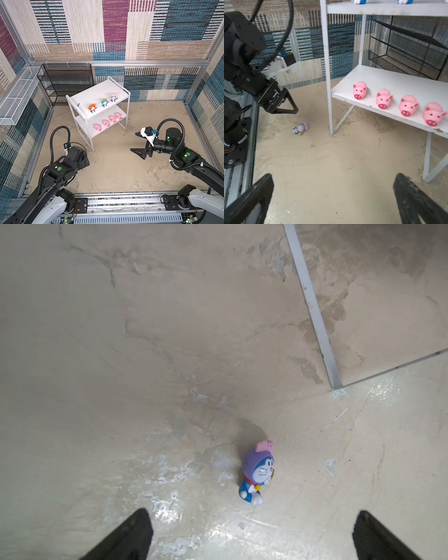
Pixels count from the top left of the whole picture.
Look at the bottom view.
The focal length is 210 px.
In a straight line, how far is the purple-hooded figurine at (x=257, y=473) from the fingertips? 79 mm.
